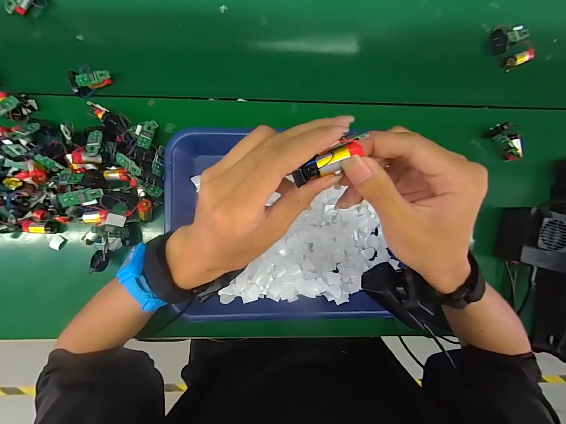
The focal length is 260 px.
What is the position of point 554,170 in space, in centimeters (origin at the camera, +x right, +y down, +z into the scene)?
(40.7, -6.2, 38.5)

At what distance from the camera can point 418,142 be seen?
15.7cm

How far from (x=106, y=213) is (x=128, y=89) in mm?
181

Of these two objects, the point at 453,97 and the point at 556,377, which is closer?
the point at 453,97

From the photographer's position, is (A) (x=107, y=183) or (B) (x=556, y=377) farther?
(B) (x=556, y=377)

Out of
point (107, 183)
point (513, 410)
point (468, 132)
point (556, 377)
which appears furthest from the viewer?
point (556, 377)

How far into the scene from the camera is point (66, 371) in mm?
257

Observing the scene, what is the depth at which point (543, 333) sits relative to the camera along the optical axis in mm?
391

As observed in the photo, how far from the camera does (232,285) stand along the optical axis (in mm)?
362

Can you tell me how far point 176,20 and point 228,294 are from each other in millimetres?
396

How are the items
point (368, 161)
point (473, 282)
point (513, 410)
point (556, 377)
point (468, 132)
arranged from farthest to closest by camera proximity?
point (556, 377) > point (468, 132) > point (513, 410) > point (473, 282) > point (368, 161)

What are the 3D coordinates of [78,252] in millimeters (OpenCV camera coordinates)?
(-296, 59, 384)

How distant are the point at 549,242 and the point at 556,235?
1.4 centimetres

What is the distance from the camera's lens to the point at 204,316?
34.4 cm

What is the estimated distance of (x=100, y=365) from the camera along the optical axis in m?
0.272

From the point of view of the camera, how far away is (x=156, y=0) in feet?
1.214

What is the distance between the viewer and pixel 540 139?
1.233 feet

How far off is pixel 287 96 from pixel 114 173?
0.305 metres

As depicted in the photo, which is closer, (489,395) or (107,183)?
(489,395)

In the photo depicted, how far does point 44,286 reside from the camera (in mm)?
383

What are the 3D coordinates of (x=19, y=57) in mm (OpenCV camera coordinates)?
(-374, -220, 377)

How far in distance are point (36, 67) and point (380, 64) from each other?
540mm

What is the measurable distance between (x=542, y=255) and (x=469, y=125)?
0.217 metres
